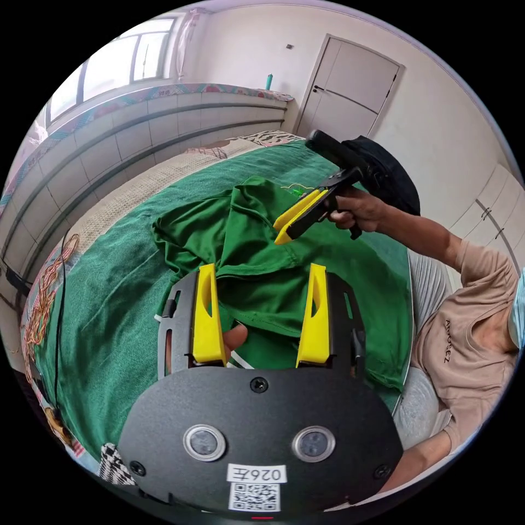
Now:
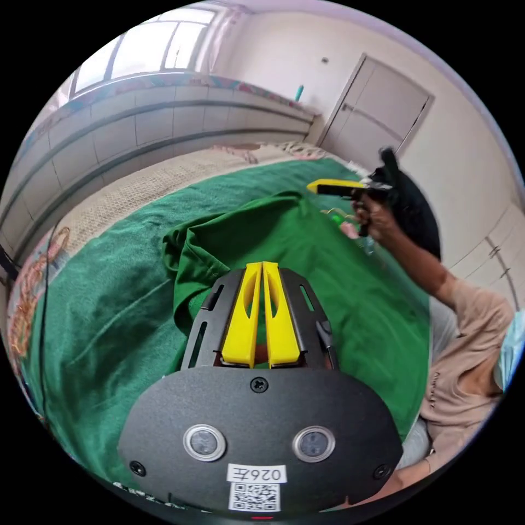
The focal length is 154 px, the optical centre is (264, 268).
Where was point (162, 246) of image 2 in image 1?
[152, 229]
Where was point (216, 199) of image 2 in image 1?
[190, 191]
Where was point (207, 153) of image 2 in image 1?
[183, 157]
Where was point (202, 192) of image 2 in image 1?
[179, 188]
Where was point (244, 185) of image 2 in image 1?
[212, 177]
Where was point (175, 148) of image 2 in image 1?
[156, 156]
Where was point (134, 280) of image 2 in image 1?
[136, 253]
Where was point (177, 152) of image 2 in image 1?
[158, 159]
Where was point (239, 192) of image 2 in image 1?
[208, 183]
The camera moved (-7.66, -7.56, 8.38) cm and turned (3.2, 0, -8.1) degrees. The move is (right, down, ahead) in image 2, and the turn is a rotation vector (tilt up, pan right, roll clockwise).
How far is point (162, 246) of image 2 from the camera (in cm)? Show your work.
Match in image 1: (152, 229)
Lens distortion: too large to triangulate
Depth ≈ 22.4 cm
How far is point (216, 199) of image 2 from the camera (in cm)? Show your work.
Match in image 1: (190, 191)
Lens distortion: too large to triangulate
Depth ≈ 31.5 cm
